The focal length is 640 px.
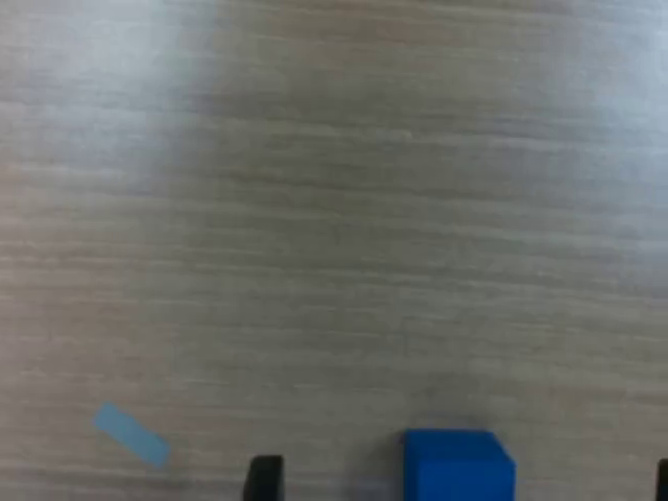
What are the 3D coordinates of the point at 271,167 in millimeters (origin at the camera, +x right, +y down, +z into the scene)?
(-18, -25, 184)

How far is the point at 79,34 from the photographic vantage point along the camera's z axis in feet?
0.59

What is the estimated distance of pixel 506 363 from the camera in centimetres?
19.0

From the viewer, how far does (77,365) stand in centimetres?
18.5

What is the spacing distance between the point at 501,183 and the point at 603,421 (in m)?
0.08

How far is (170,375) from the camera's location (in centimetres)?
18.6

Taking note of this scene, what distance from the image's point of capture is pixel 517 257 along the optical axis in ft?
0.62

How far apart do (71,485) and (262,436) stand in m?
0.06

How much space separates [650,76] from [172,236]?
0.479ft

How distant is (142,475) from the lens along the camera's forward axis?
187mm

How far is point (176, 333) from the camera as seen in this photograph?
18.5 centimetres

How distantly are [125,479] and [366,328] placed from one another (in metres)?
0.08

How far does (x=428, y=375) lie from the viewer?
0.19 metres

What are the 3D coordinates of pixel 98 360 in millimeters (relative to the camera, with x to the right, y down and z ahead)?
(-67, 31, 185)

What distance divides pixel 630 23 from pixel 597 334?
0.09 metres

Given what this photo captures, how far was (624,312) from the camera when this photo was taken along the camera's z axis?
19.1 cm

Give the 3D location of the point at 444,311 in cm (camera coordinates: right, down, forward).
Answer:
(3.3, 1.7, 18.8)

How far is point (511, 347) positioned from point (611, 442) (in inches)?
1.64
